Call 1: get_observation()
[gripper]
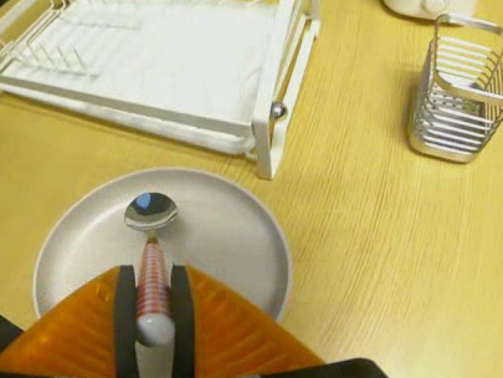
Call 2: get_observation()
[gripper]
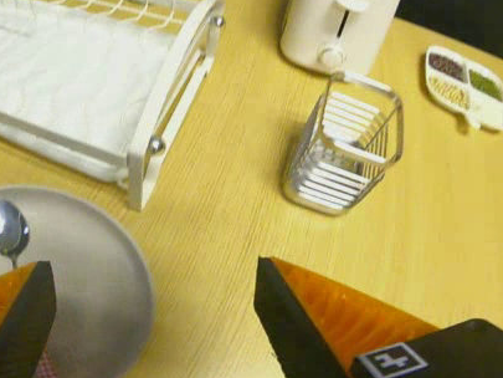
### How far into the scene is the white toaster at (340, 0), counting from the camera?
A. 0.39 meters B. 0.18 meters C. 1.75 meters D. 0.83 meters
A

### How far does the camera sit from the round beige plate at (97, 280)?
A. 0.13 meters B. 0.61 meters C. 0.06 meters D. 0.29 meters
D

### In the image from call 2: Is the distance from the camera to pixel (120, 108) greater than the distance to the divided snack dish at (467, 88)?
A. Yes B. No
B

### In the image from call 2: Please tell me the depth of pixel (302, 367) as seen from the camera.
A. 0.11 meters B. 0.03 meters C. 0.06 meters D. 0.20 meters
A

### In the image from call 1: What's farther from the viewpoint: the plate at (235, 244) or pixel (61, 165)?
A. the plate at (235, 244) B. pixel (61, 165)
B

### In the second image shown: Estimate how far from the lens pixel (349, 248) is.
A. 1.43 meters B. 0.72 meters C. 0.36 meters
C

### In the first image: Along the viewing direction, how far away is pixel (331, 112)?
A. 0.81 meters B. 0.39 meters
B

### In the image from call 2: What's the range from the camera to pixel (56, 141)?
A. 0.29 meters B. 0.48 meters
A

